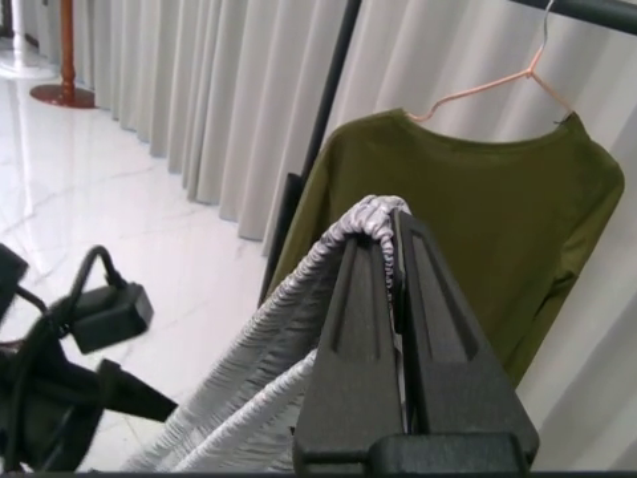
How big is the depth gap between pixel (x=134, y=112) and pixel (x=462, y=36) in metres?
1.35
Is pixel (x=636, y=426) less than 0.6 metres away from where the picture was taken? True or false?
false
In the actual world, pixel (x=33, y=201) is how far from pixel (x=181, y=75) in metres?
0.85
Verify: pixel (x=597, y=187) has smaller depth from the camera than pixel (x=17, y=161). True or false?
true
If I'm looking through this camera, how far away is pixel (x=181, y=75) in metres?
2.09
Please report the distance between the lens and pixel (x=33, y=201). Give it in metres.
1.89
